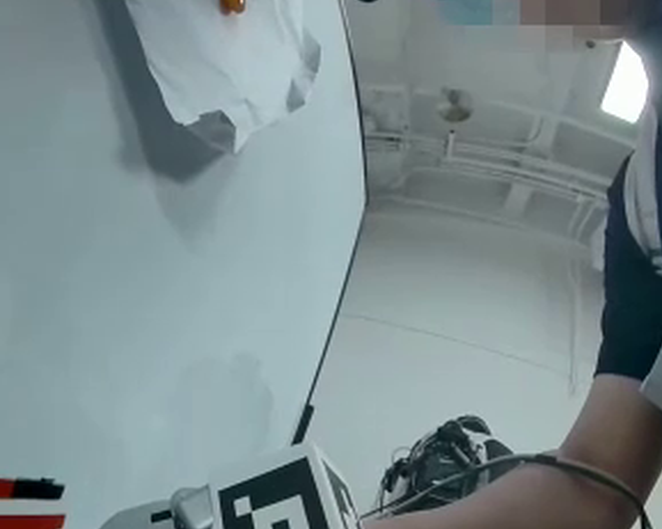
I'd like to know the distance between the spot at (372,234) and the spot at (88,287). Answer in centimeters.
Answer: approx. 281.3 centimeters
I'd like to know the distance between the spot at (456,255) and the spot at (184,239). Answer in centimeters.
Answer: approx. 273.7 centimeters
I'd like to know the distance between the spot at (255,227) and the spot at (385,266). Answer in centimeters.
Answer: approx. 244.5 centimeters
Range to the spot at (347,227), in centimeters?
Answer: approx. 82.7 centimeters
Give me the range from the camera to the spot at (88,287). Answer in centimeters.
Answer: approx. 14.9 centimeters
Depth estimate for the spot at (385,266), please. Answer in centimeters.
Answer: approx. 274.8 centimeters
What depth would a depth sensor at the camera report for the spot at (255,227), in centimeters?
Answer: approx. 34.9 centimeters
